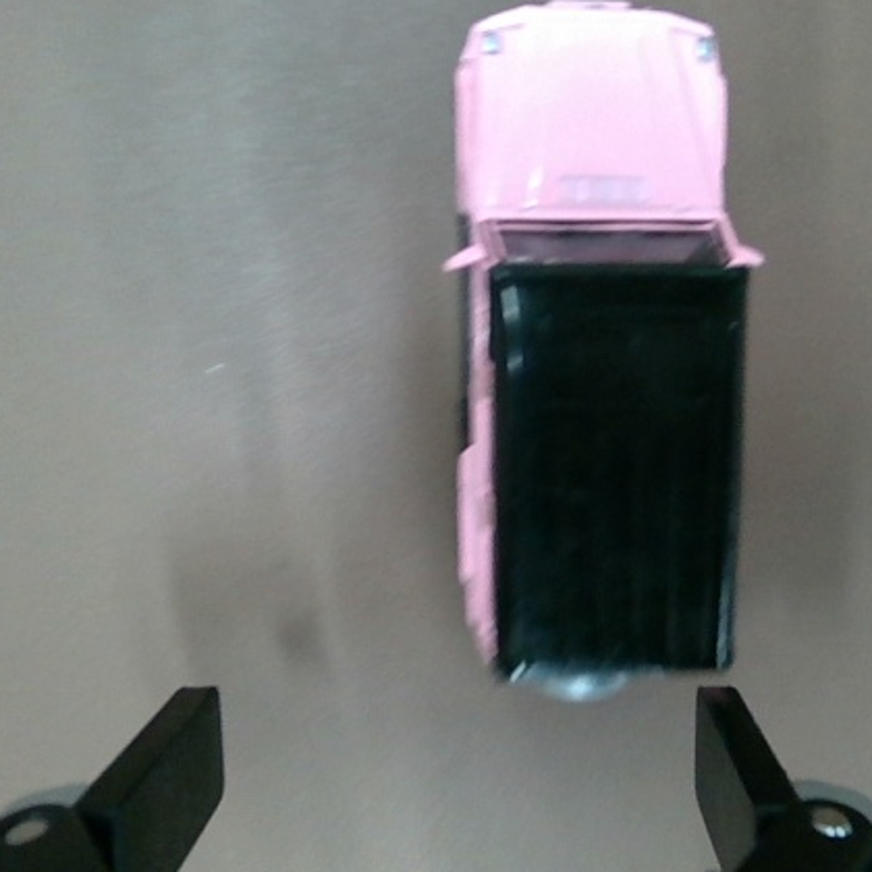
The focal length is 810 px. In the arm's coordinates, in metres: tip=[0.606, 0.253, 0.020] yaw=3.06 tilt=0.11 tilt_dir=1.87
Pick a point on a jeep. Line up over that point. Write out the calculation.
Jeep: at (596, 337)
Spot straight below the gripper: (462, 643)
Error right in the picture ≈ 0.024 m
Error up in the picture ≈ 0.078 m
Picture right, in the arm's axes = (cos(yaw), sin(yaw)) = (cos(3.06), sin(3.06)) = (-0.997, 0.082)
Picture up, in the arm's axes = (-sin(yaw), cos(yaw)) = (-0.082, -0.997)
Move = error right · picture right + error up · picture up = 0.024 · (-0.997, 0.082) + 0.078 · (-0.082, -0.997) = (-0.030, -0.076) m
Goal = tip + move = (0.606, 0.253) + (-0.030, -0.076) = (0.576, 0.177) m
Distance to move = √((-0.030)² + (-0.076)²) = 0.082 m
Lined up before moving (within 0.02 m)? 0.082 ≥ 0.02, so no
